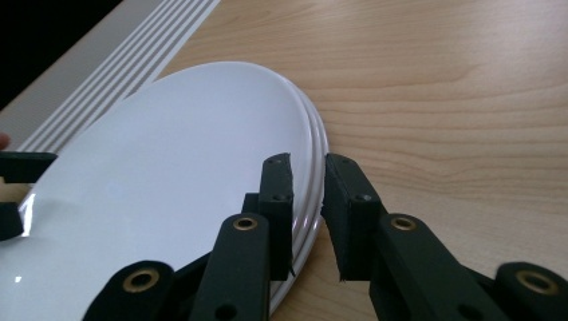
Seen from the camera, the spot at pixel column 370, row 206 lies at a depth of 2.9 inches.
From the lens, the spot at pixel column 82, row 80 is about 15.9 inches away.
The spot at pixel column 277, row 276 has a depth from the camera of 3.1 inches.
